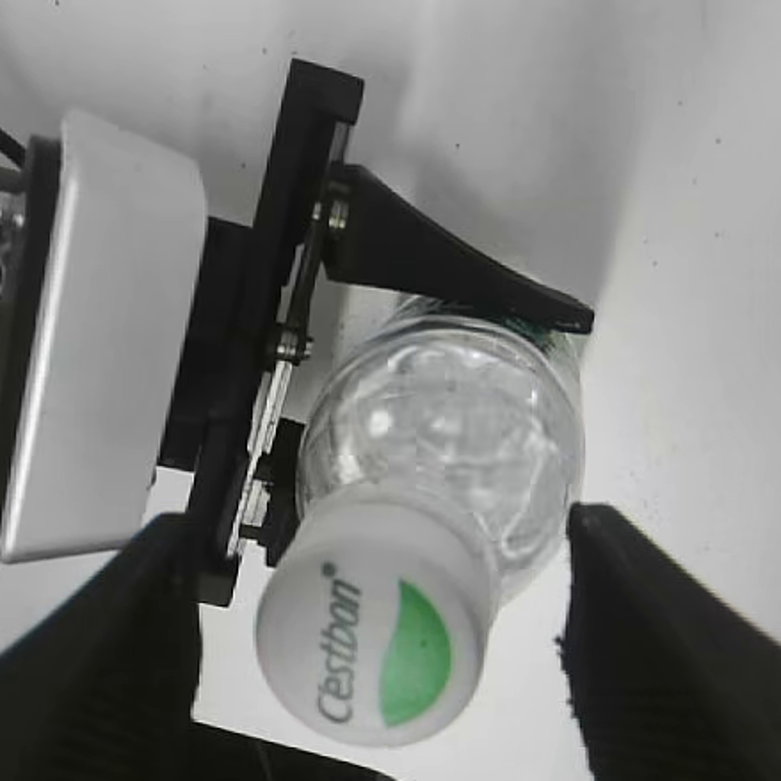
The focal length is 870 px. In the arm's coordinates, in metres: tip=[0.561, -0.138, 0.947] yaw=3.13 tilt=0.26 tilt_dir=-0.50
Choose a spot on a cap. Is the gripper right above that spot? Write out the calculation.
Cap: pixel (372, 637)
Spot straight below the gripper: (383, 577)
Offset right in the image ≈ 0.000 m
Offset up in the image ≈ -0.004 m
Image right, in the arm's axes = (cos(yaw), sin(yaw)) = (cos(3.13), sin(3.13)) = (-1.000, 0.012)
Image up, in the arm's axes = (-sin(yaw), cos(yaw)) = (-0.012, -1.000)
Move = offset right × image right + offset up × image up = 0.000 × (-1.000, 0.012) + (-0.004) × (-0.012, -1.000) = (0.000, 0.004) m
Target = tip + move = (0.561, -0.138) + (0.000, 0.004) = (0.561, -0.134) m
Distance to move = √(0.000² + 0.004²) = 0.004 m
Lined up (within 0.02 m)? 0.004 < 0.02, so yes
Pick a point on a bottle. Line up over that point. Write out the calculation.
Bottle: pixel (450, 436)
Spot straight below the gripper: (383, 577)
Offset right in the image ≈ 0.003 m
Offset up in the image ≈ 0.005 m
Image right, in the arm's axes = (cos(yaw), sin(yaw)) = (cos(3.13), sin(3.13)) = (-1.000, 0.012)
Image up, in the arm's axes = (-sin(yaw), cos(yaw)) = (-0.012, -1.000)
Move = offset right × image right + offset up × image up = 0.003 × (-1.000, 0.012) + 0.005 × (-0.012, -1.000) = (-0.003, -0.005) m
Target = tip + move = (0.561, -0.138) + (-0.003, -0.005) = (0.558, -0.143) m
Distance to move = √((-0.003)² + (-0.005)²) = 0.006 m
Lined up already (within 0.02 m)? 0.006 < 0.02, so yes
